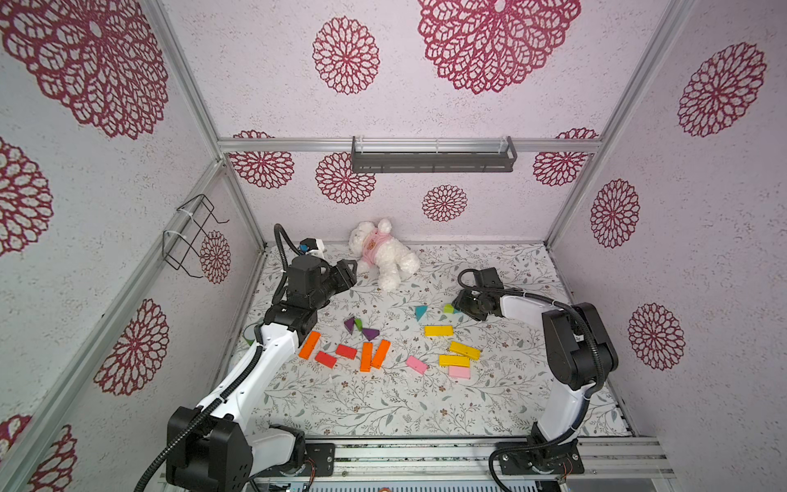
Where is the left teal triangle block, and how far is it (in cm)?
(420, 310), 103.1 cm
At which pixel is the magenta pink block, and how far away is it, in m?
(413, 363), 0.913 m
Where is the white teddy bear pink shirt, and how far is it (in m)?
(375, 246), 1.112 m
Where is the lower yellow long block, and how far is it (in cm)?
(444, 360), 91.8 cm
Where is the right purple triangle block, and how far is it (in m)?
(369, 333), 0.972 m
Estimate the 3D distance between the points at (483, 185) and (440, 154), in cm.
23.3
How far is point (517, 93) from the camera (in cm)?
84.7
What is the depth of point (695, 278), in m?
0.69
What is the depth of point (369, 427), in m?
0.81
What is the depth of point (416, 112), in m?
0.89
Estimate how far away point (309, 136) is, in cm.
94.3
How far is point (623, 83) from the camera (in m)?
0.83
